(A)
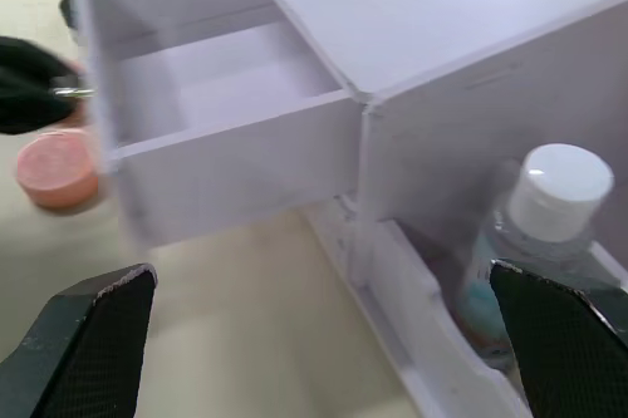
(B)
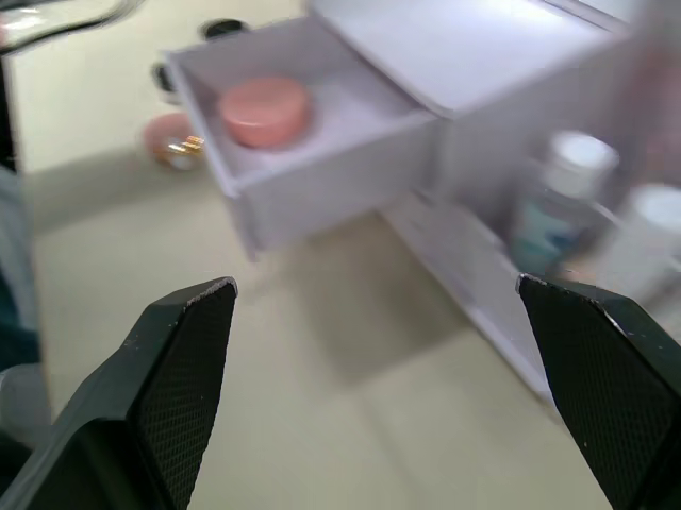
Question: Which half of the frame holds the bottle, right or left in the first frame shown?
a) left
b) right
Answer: b

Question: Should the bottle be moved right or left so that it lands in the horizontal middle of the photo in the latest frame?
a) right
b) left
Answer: b

